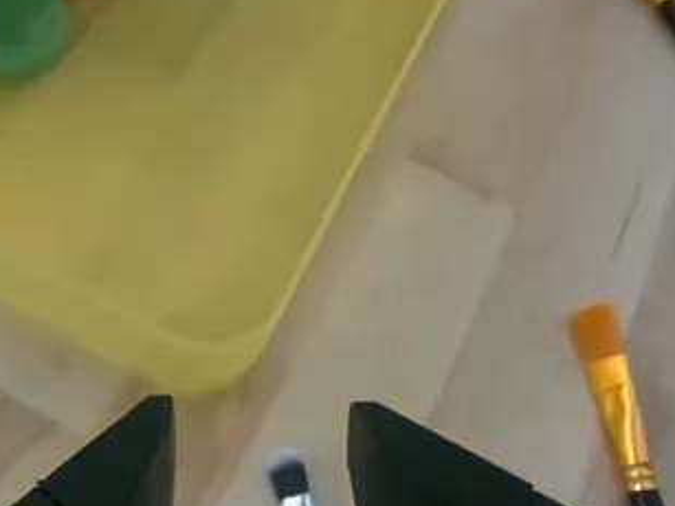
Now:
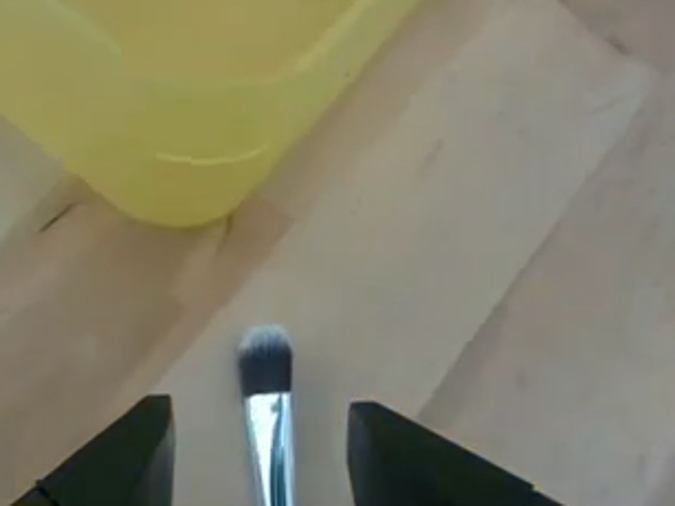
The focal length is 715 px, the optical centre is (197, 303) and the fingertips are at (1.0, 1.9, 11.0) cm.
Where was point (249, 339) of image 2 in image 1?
[273, 460]
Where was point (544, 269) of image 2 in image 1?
[464, 366]
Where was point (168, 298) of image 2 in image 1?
[213, 443]
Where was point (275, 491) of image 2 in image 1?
out of view
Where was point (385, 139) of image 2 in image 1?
[337, 298]
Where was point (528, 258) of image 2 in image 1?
[452, 360]
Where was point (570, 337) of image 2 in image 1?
[492, 411]
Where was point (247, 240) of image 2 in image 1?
[258, 392]
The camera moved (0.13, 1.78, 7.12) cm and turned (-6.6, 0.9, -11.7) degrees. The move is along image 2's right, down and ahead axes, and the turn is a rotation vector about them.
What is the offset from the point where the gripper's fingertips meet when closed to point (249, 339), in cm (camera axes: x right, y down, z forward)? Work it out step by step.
Same point in image 1: (273, 460)
Lens distortion: small
Corrected for the turn = (273, 460) rotated by (6.6, -0.9, 11.7) degrees = (236, 387)
Parallax in y = 387 - 339 = 48 px
Pixels from centre = 387 - 303 = 84 px
Depth = (focal length · move down - pixels from centre · move ahead) / parallax = (715 · 1.78 - 84 · 7.12) / 48 = (1272.7 - 598.08) / 48 = 674.62 / 48 = 14.1 cm
Right of the camera = (x - centre x) · depth / focal length = (249 - 197) · 14.1 / 715 = 1.0 cm
Down from the camera = (y - centre y) · depth / focal length = (339 - 303) · 14.1 / 715 = 0.7 cm
From the fingertips = (right, down, depth) - fingertips = (1.0, 0.7, 14.1) - (1.0, 1.9, 11.0) = (0.0, -1.2, 3.1) cm
Would closing now pinch that exact spot? no
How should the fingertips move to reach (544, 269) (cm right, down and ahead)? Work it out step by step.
Same point in image 1: (464, 366)
Lens distortion: small
Corrected for the turn = (464, 366) rotated by (6.6, -0.9, 11.7) degrees = (440, 335)
Parallax in x = 440 - 544 = -104 px
Pixels from centre = 440 - 197 = 243 px
Depth = (focal length · move right - pixels from centre · move ahead) / parallax = (715 · 0.13 - 243 · 7.12) / (-104) = (92.95 - 1730.16) / (-104) = -1637.21 / (-104) = 15.7 cm
Right of the camera = (x - centre x) · depth / focal length = (544 - 197) · 15.7 / 715 = 7.6 cm
Down from the camera = (y - centre y) · depth / focal length = (269 - 303) · 15.7 / 715 = -0.7 cm
From the fingertips = (right, down, depth) - fingertips = (7.6, -0.7, 15.7) - (1.0, 1.9, 11.0) = (6.6, -2.6, 4.7) cm
Would closing now pinch that exact spot? no
